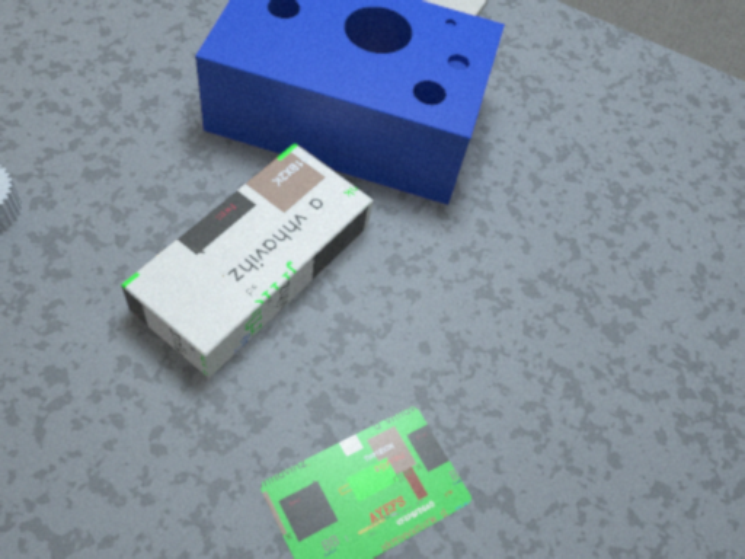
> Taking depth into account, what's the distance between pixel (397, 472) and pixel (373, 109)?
about 0.186 m
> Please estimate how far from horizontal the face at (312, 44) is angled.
about 0°
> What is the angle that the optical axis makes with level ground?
about 58°
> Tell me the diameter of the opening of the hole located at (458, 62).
about 0.013 m
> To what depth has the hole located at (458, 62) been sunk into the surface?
about 0.005 m
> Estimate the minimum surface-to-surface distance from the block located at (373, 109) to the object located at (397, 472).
about 0.130 m
